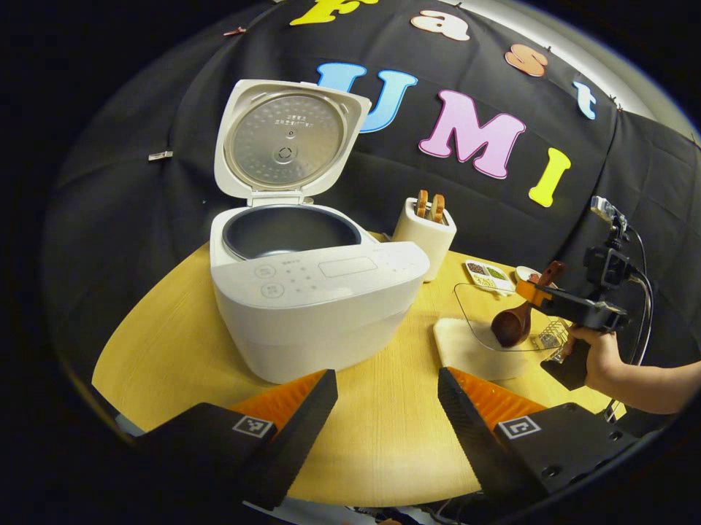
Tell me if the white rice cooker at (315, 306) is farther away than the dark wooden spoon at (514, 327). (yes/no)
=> No.
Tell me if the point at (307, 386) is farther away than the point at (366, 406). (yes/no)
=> No.
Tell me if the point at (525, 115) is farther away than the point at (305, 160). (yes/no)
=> Yes.
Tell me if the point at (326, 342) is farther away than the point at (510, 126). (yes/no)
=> No.
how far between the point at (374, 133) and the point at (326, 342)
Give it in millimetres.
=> 672 millimetres.
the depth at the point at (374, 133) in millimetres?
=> 610 millimetres.
